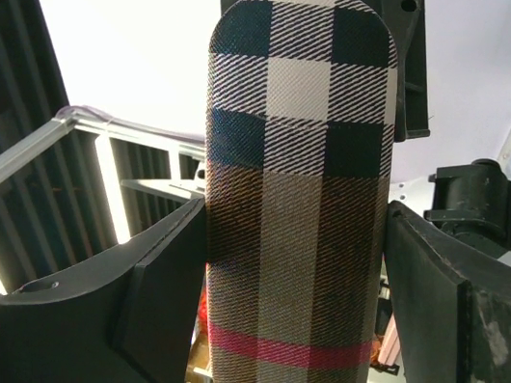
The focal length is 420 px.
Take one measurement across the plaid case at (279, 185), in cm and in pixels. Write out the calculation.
Physical size ≈ 5.3 cm
Opposite edges: (207, 182), (386, 190)
Size in the image = √((386 - 207)² + (190 - 182)²) = 179 px
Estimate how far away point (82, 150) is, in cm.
301.4
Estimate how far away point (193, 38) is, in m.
0.762
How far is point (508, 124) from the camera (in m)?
0.725
